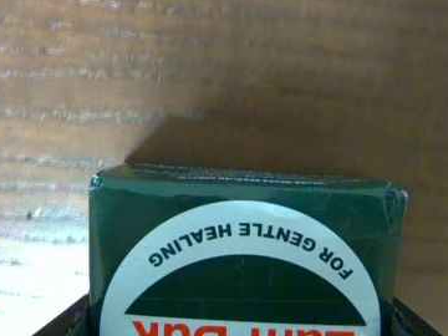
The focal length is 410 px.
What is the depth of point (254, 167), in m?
0.103
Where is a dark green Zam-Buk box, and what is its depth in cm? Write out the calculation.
Position in the image: (242, 256)
Edges: (91, 284), (392, 284)
Apparent size = 392 - 91 = 301 px
True size: about 5.8 cm
Distance from the camera = focal length * true size / apparent size = 410 * 5.8 / 301 = 7.9 cm
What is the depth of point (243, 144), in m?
0.102
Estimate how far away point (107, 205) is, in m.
0.075
